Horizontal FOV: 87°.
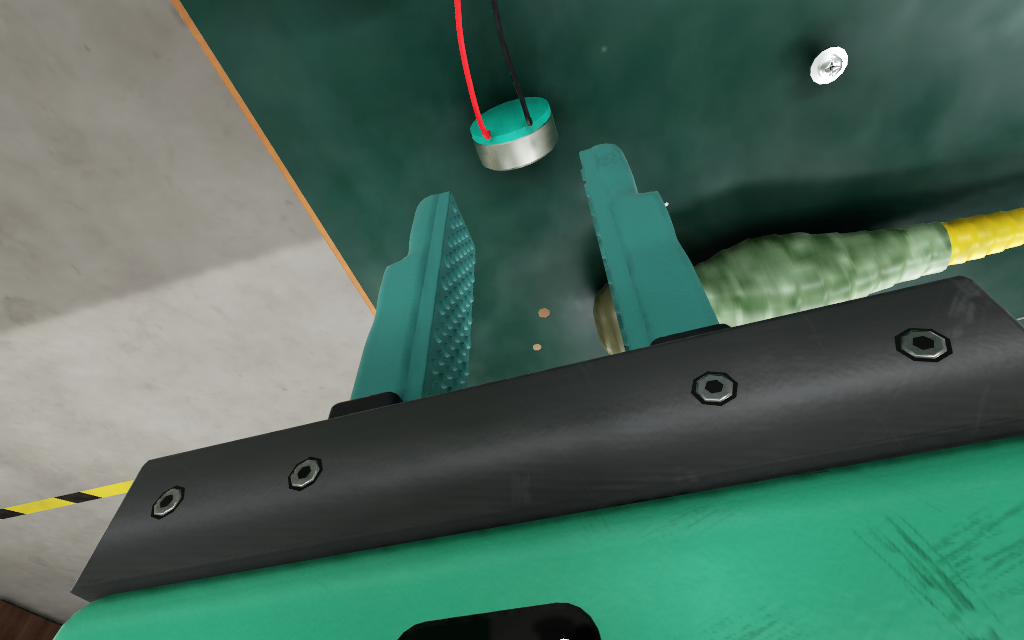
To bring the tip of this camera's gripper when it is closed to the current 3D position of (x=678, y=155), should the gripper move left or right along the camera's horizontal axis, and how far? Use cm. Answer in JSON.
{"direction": "right", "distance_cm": 5.1}

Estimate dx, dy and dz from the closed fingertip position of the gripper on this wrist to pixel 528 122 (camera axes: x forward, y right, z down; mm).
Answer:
(-6, 1, -20)

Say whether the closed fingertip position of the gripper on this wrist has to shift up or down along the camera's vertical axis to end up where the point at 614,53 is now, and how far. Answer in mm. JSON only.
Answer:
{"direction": "up", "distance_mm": 45}

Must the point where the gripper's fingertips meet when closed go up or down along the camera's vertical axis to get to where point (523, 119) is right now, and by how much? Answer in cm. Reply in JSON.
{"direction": "up", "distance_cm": 2.3}

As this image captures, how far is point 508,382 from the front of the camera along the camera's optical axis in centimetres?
6.9

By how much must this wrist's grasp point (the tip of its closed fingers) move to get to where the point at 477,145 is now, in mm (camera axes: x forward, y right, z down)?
(6, -13, -18)

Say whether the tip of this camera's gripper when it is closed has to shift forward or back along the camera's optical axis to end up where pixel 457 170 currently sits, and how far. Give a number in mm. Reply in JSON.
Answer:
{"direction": "forward", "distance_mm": 31}

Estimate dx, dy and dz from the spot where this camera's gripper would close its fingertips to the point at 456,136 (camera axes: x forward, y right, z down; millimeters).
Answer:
(23, -21, -26)

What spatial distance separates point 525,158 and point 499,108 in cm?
2.2

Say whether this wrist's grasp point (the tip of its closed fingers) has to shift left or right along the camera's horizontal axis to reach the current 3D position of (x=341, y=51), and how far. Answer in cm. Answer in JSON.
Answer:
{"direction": "left", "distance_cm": 5.2}

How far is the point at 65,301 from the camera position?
1166 millimetres

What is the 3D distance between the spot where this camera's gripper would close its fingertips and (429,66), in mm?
51

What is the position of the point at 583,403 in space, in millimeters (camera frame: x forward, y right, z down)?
(63, 8, 10)

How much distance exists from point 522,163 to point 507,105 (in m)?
0.022

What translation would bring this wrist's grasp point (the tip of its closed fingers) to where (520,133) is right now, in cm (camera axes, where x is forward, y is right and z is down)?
(-0.2, -0.1, -1.8)

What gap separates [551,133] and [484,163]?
21 millimetres

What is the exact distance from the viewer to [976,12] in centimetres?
15.1

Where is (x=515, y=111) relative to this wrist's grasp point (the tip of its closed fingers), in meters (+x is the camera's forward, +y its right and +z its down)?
(0.007, -0.002, -0.028)

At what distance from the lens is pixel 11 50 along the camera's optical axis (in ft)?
2.746

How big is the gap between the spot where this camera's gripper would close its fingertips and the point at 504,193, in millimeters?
39
